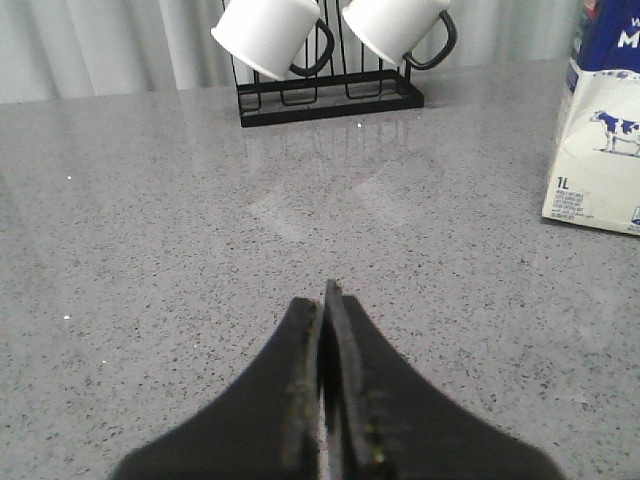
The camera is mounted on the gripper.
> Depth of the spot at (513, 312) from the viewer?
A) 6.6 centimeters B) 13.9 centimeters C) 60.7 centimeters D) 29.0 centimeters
D
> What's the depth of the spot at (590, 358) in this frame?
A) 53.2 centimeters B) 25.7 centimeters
B
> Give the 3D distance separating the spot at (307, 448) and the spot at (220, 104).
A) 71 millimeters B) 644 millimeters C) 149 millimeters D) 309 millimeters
B
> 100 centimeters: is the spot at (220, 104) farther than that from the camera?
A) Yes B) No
B
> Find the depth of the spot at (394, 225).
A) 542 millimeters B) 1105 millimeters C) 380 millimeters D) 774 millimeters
C
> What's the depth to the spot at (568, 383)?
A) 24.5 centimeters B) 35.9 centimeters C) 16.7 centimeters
A
